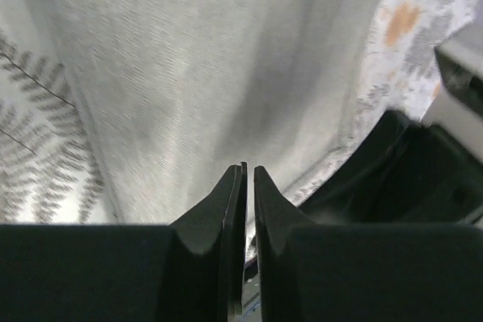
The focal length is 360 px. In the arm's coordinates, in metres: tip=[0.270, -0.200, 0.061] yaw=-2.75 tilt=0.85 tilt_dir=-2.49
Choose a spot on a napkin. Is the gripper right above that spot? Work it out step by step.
Napkin: pixel (214, 44)
Going straight down, the gripper lands at: (167, 115)
Error right in the picture ≈ 0.033 m
Error up in the picture ≈ 0.027 m
Picture right, in the arm's axes = (cos(yaw), sin(yaw)) = (cos(-2.75), sin(-2.75)) = (-0.924, -0.382)
Picture up, in the arm's axes = (-sin(yaw), cos(yaw)) = (0.382, -0.924)
Move = error right * picture right + error up * picture up = 0.033 * (-0.924, -0.382) + 0.027 * (0.382, -0.924) = (-0.020, -0.038) m
Target = tip + move = (0.270, -0.200) + (-0.020, -0.038) = (0.250, -0.238) m
Length of the move = sqrt((-0.020)^2 + (-0.038)^2) = 0.043 m
Lined up (within 0.02 m)? 0.043 >= 0.02, so no
